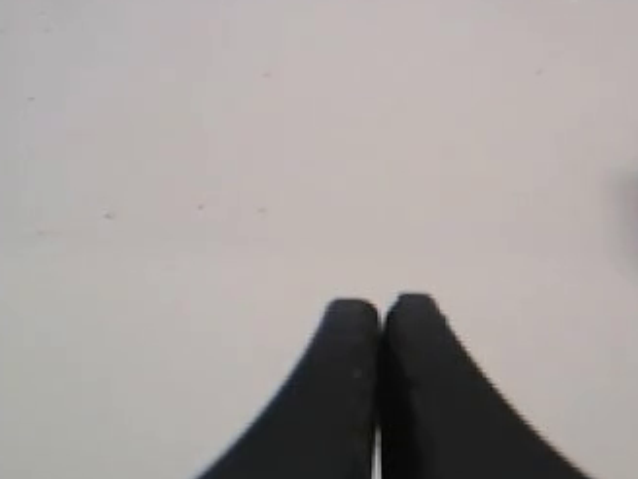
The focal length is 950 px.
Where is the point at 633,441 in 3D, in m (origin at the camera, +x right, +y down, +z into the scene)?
(0.112, 0.071, 0.345)

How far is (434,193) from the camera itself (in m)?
0.47

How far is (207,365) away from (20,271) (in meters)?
0.10

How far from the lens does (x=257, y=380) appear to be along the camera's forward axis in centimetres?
37.3

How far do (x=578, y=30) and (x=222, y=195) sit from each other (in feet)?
0.94

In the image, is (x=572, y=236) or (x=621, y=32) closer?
(x=572, y=236)

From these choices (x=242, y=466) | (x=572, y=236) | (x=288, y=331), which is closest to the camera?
(x=242, y=466)

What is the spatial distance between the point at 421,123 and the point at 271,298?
0.16m

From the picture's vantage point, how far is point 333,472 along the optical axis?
7.8cm

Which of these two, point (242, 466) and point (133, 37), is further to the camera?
point (133, 37)

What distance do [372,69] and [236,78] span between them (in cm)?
8.2

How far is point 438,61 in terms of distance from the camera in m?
0.58

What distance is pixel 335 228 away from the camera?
17.61 inches

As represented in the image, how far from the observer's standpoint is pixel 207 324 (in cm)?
39.9

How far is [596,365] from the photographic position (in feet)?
1.23

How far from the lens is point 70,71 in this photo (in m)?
0.57

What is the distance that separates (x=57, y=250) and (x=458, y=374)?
367mm

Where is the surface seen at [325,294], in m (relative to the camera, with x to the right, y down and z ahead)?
(0.003, 0.023, 0.411)

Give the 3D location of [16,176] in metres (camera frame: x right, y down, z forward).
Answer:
(-0.150, -0.032, 0.487)

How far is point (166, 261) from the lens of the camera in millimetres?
431

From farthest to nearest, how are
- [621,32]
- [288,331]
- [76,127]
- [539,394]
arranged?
[621,32] → [76,127] → [288,331] → [539,394]

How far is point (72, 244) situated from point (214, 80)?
0.532ft

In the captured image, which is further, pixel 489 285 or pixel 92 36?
pixel 92 36
